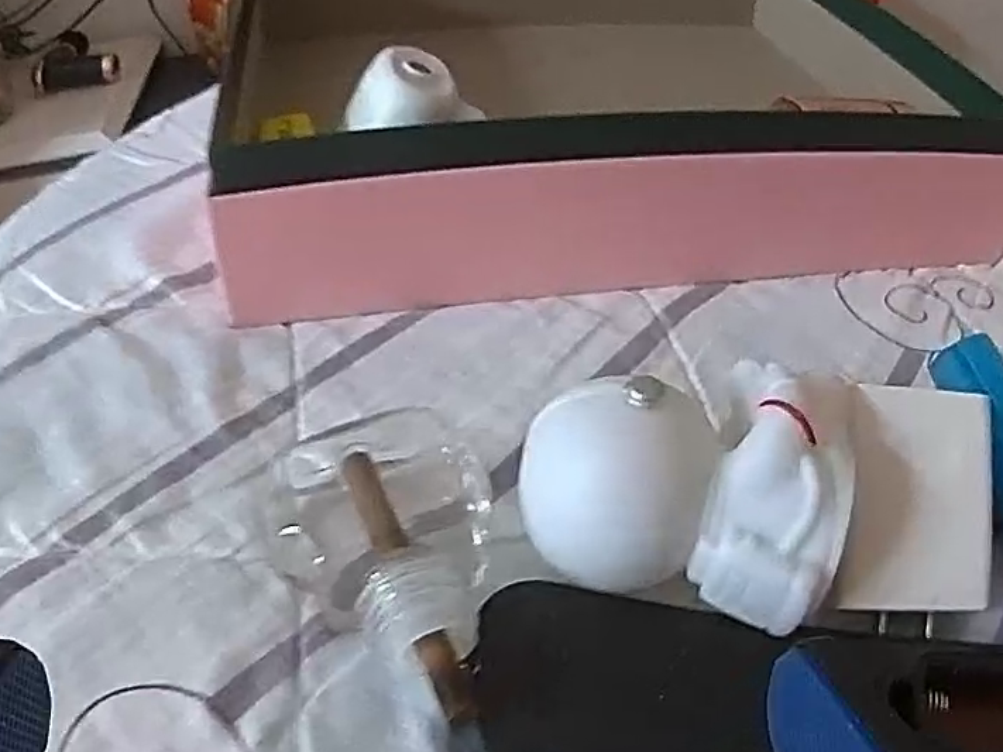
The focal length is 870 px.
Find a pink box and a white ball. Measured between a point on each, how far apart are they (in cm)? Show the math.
Pink box: at (731, 50), depth ≈ 40.6 cm
White ball: at (621, 456), depth ≈ 15.8 cm
Offset in the image plane ≈ 23.2 cm
Depth offset = 40.6 - 15.8 = 24.8 cm
Distance = √(offset in the image plane² + depth offset²) = √(23.2² + 24.8²) = 34.0 cm
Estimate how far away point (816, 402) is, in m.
0.16
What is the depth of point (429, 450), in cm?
21.2
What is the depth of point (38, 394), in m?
0.23
